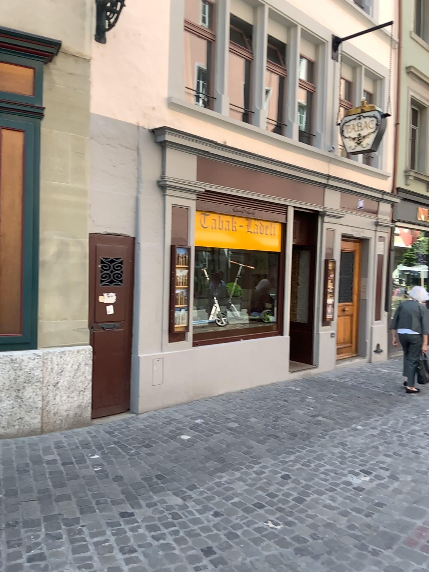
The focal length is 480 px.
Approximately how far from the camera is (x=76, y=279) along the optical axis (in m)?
4.66

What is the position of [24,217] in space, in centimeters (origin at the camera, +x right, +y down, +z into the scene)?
(-173, -61, 432)

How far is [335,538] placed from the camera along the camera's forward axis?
9.73 ft

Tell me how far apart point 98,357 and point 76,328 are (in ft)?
1.36

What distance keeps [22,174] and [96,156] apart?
802 mm

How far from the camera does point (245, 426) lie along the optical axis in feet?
16.0

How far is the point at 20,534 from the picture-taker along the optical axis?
112 inches

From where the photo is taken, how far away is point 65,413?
456 centimetres

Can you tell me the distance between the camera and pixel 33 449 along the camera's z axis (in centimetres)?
405

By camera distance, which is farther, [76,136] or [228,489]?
[76,136]

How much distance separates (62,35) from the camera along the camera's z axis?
450cm

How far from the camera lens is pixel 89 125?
15.5 feet

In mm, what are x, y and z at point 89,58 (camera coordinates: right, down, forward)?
(-1238, -2222, 4684)

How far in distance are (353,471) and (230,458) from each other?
103cm

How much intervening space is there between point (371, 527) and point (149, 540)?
1.43 metres

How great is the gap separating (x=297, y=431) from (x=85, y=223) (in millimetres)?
2974

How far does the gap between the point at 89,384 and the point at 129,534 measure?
6.69 ft

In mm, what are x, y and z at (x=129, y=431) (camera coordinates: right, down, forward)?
(-825, 1412, 4582)

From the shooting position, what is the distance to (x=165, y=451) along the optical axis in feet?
13.5
